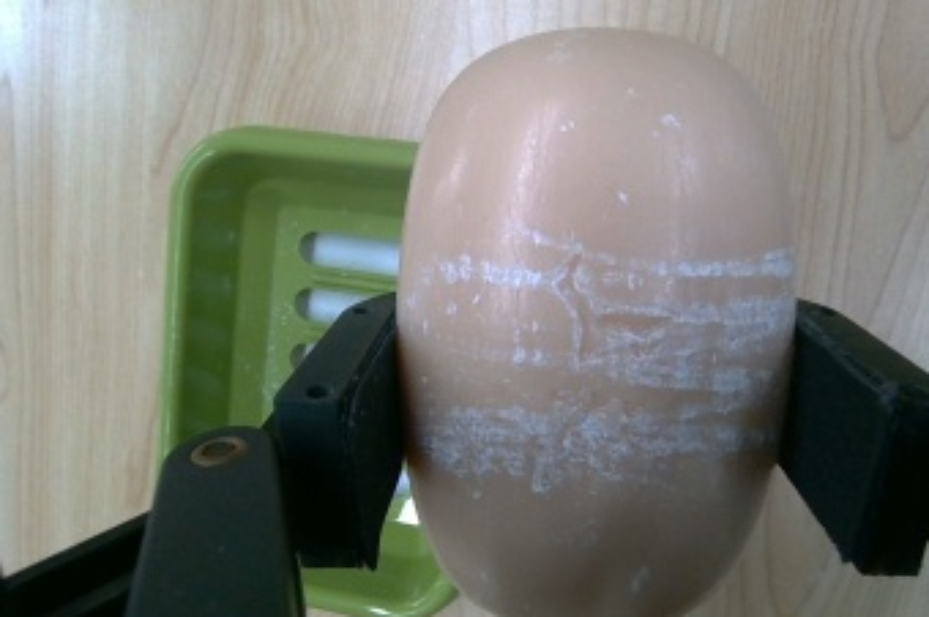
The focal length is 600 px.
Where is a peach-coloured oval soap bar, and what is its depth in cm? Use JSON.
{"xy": [594, 318], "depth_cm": 6.9}
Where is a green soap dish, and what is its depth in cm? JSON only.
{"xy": [285, 192], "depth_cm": 17.7}
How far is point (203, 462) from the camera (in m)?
0.07
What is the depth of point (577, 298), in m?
0.07
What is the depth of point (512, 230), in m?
0.07
